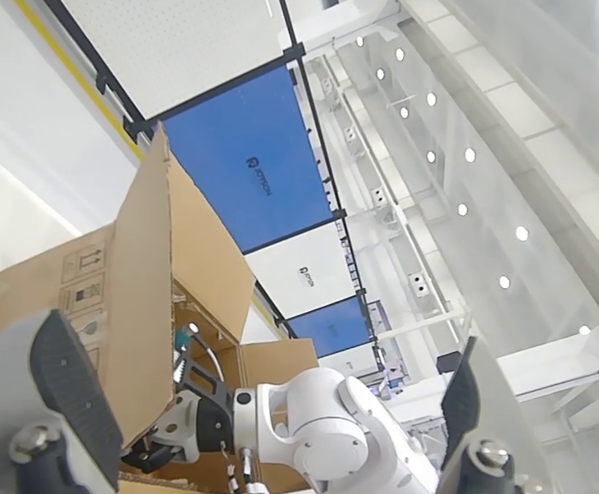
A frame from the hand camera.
Which is closer to the camera if you compare the point at [13, 116] and the point at [422, 4]?
the point at [13, 116]
Estimate the camera's range to the point at [338, 108]. Measure in meters. Round it.
8.2 m
Estimate the distance from the camera to the point at [327, 216]. Measure in meters. Round it.
3.5 m
Along the optical axis, what's the offset from the point at [221, 304] to the point at [596, 249]? Measure in meters. Round it.
4.8 m
